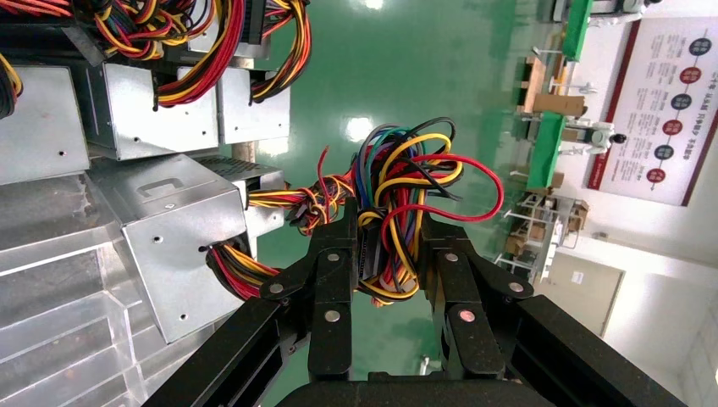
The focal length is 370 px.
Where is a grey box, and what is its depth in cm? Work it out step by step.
Position in the image: (43, 152)
Edge pixels: (28, 67), (45, 176)
Apparent size = √((45 - 28)² + (176 - 67)²) = 110 px
Real size ≈ 5.9 cm
Depth = focal length · real size / apparent size = 370 · 5.9 / 110 = 19.8 cm
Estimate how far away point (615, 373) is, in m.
0.07
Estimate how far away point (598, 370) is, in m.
0.07
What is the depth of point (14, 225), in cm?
30.7
